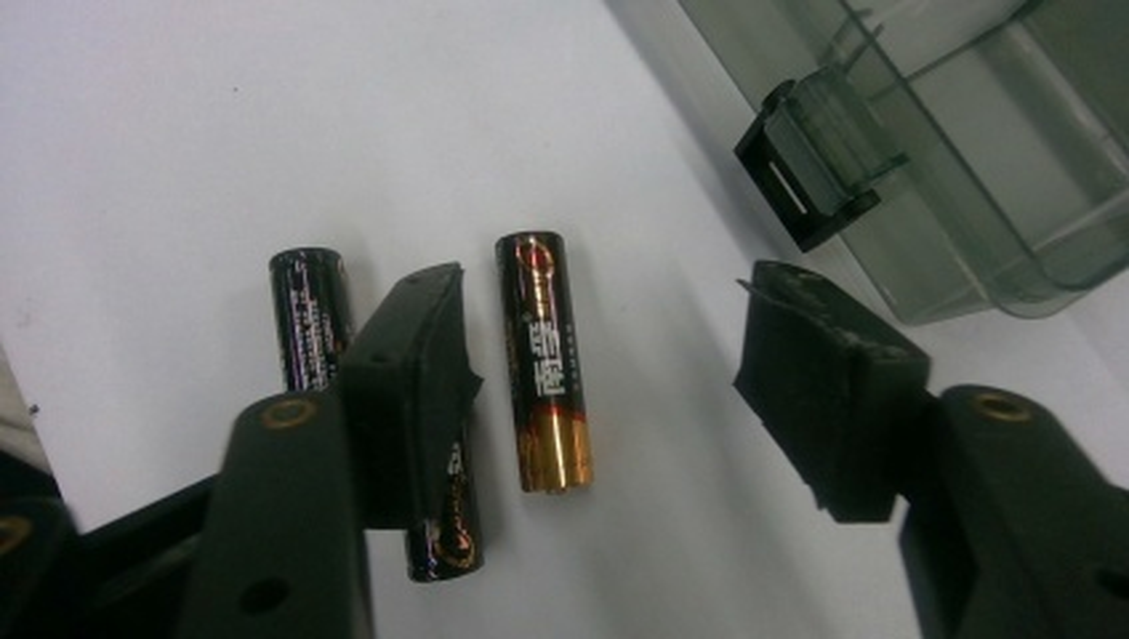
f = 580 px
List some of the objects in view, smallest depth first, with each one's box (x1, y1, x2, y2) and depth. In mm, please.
- black and gold battery: [495, 232, 594, 493], 112 mm
- black and gold battery: [269, 248, 482, 583], 112 mm
- clear plastic container: [682, 0, 1129, 325], 127 mm

